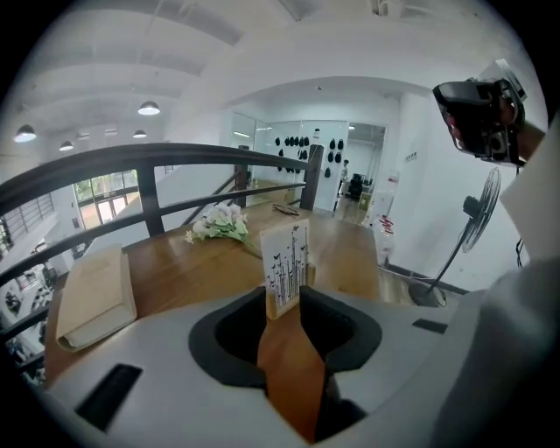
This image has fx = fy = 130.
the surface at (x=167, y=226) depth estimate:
58.8 inches
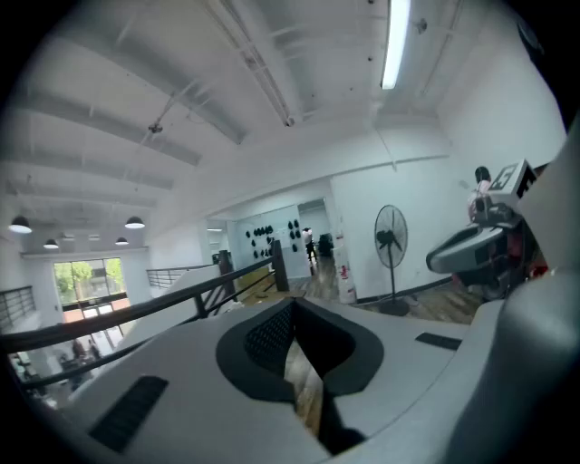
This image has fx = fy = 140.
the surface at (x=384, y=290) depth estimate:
73.9 inches
